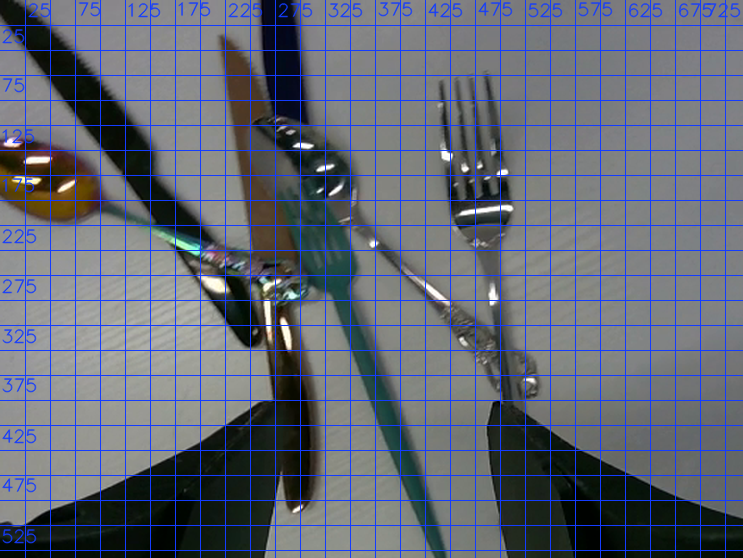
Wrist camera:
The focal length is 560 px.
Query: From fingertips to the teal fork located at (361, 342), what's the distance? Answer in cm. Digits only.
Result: 9.4
